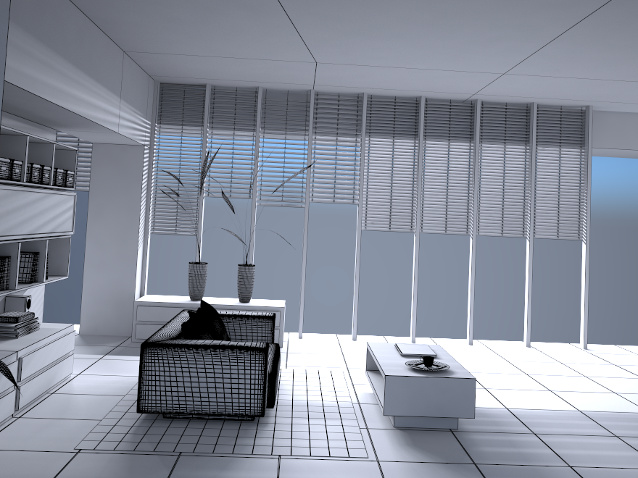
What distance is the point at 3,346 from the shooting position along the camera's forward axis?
4.69 meters

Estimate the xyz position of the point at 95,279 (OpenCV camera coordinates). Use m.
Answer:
(-2.59, 0.46, 7.52)

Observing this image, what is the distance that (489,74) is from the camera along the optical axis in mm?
6526

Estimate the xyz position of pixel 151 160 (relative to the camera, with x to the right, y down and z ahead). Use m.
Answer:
(-2.03, -0.96, 7.76)

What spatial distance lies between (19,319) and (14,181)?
1063 millimetres

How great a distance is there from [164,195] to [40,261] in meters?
2.45

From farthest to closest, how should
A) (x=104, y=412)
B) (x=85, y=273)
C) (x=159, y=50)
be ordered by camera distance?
(x=85, y=273) > (x=159, y=50) > (x=104, y=412)

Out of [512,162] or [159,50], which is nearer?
[159,50]

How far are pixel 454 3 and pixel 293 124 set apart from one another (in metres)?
3.74

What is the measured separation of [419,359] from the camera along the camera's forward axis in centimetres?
516

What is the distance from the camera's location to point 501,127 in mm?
8024

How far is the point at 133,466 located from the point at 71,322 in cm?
1477

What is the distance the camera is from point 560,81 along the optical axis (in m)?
6.69

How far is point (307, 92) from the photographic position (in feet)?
26.2

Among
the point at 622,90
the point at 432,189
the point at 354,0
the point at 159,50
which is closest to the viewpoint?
the point at 354,0

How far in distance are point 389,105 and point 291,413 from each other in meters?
4.41

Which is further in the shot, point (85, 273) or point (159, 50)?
point (85, 273)

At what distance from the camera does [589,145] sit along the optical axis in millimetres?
7929

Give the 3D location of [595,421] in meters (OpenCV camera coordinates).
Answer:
(2.14, 1.41, 5.06)

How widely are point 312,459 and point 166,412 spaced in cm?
115

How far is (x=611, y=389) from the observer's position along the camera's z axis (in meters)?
6.09

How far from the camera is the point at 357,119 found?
7.95 m

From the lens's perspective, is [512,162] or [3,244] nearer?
[3,244]
